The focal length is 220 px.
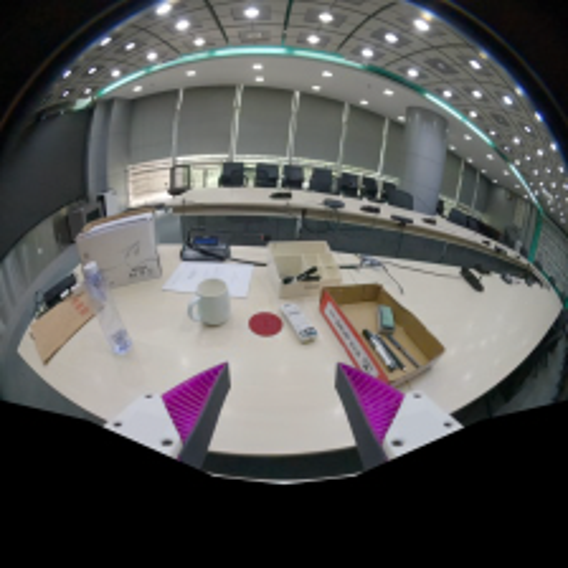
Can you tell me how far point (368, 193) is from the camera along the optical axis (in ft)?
17.426

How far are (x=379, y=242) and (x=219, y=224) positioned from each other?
1812 millimetres

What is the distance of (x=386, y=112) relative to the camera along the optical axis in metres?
3.950

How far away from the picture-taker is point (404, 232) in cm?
203.4

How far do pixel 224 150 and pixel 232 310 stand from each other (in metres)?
4.866

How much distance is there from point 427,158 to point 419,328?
4.343 meters

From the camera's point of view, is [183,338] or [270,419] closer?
[270,419]

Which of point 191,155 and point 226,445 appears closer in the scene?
point 226,445

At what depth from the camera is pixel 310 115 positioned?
13.642 feet

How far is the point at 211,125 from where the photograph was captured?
377.6 centimetres

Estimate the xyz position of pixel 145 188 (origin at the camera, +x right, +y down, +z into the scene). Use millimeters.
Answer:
(-3309, -2226, 4120)

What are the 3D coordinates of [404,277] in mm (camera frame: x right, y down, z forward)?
(546, -24, 913)

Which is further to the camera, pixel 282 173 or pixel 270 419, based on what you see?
pixel 282 173

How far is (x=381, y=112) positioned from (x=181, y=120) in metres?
5.023

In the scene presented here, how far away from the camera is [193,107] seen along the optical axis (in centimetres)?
338.4

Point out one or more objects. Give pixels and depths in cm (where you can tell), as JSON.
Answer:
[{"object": "cream table", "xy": [254, 361], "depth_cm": 47.4}, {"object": "cardboard box", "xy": [384, 335], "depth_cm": 57.3}, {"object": "white box", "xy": [120, 252], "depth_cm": 57.5}, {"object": "red round disc", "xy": [267, 323], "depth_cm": 58.5}, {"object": "small clear bottle", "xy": [117, 333]}, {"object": "white cup", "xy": [211, 303], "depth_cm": 50.5}]

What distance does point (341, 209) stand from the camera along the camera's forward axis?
191.9 centimetres

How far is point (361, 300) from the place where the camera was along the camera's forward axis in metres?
0.701
